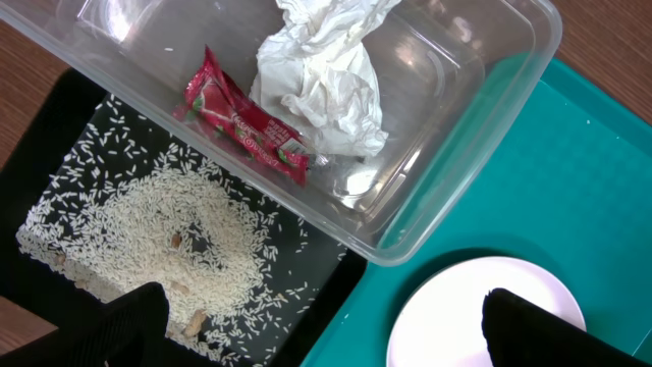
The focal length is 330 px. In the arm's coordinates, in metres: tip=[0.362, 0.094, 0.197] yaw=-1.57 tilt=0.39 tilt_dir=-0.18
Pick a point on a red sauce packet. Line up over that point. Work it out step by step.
Red sauce packet: at (216, 98)
Where the gripper would land: (312, 228)
Error right in the picture ≈ -0.072 m
Error up in the picture ≈ 0.087 m
Picture right, in the arm's axes = (cos(yaw), sin(yaw)) = (cos(-1.57), sin(-1.57)) = (0.001, -1.000)
Picture up, in the arm's axes = (-sin(yaw), cos(yaw)) = (1.000, 0.001)
Move = error right × picture right + error up × picture up = -0.072 × (0.001, -1.000) + 0.087 × (1.000, 0.001) = (0.087, 0.072) m
Goal = tip + move = (0.362, 0.094) + (0.087, 0.072) = (0.449, 0.166) m
Length of the move = √(0.087² + 0.072²) = 0.113 m
Lined up before the move (within 0.02 m)? 0.113 ≥ 0.02, so no
